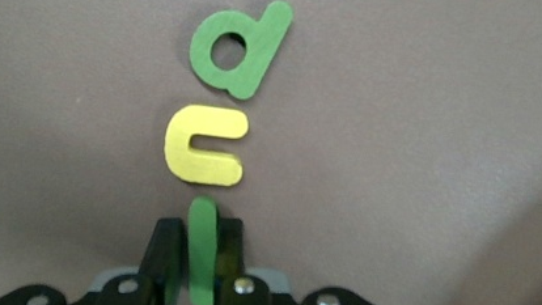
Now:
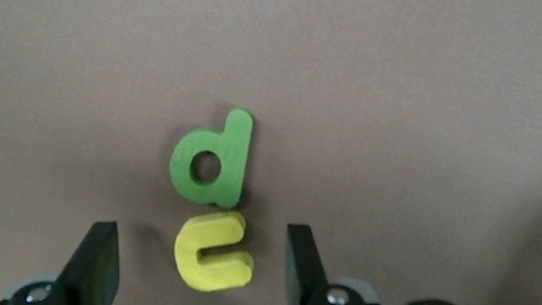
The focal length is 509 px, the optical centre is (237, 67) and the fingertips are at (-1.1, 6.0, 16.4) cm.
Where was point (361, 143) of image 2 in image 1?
[390, 77]
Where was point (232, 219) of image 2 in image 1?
[238, 113]
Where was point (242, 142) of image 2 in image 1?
[276, 35]
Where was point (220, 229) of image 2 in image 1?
[222, 120]
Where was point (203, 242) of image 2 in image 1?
[201, 128]
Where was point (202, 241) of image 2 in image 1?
[199, 127]
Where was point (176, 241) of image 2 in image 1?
[172, 118]
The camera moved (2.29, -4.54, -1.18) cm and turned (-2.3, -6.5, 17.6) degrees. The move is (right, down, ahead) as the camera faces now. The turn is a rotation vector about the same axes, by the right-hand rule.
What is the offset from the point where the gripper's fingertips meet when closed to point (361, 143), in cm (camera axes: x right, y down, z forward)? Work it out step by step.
In image 1: (390, 77)
Lens distortion: small
Corrected for the turn = (390, 77) rotated by (2.3, 6.5, -17.6) degrees = (447, -1)
Shift in y = -1 - 143 = -144 px
Pixels from centre = -1 - 67 = -68 px
Depth = (focal length * move down - pixels from centre * move ahead) / shift = (509 * (-4.54) - (-68) * (-1.18)) / (-144) = (-2310.86 - 80.24) / (-144) = -2391.1 / (-144) = 16.6 cm
Right of the camera = (x - centre x) * depth / focal length = (361 - 237) * 16.6 / 509 = 4.0 cm
Down from the camera = (y - centre y) * depth / focal length = (143 - 67) * 16.6 / 509 = 2.5 cm
Offset = (right, down, depth) - fingertips = (4.0, 2.5, 16.6) - (-1.1, 6.0, 16.4) = (5.1, -3.5, 0.2) cm
Would closing now pinch that exact spot? no
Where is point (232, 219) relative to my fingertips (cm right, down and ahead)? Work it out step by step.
In image 1: (238, 113)
Lens distortion: small
Corrected for the turn = (238, 113) rotated by (2.3, 6.5, -17.6) degrees = (306, 82)
Shift in y = 82 - 219 = -137 px
Pixels from centre = 82 - 67 = 15 px
Depth = (focal length * move down - pixels from centre * move ahead) / shift = (509 * (-4.54) - 15 * (-1.18)) / (-137) = (-2310.86 - (-17.7)) / (-137) = -2293.16 / (-137) = 16.7 cm
Right of the camera = (x - centre x) * depth / focal length = (232 - 237) * 16.7 / 509 = -0.2 cm
Down from the camera = (y - centre y) * depth / focal length = (219 - 67) * 16.7 / 509 = 5.0 cm
Offset = (right, down, depth) - fingertips = (-0.2, 5.0, 16.7) - (-1.1, 6.0, 16.4) = (0.9, -1.0, 0.3) cm
Would closing now pinch that exact spot? yes
